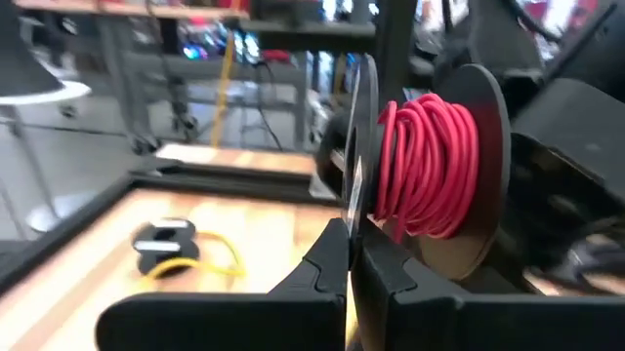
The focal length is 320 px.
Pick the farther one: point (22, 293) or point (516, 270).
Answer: point (22, 293)
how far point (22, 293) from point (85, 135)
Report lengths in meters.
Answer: 2.86 m
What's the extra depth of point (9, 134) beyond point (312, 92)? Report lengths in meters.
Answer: 0.37 m
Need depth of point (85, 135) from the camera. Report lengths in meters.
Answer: 2.61 m
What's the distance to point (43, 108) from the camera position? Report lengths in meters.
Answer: 3.09 m
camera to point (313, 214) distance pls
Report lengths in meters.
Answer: 0.47 m
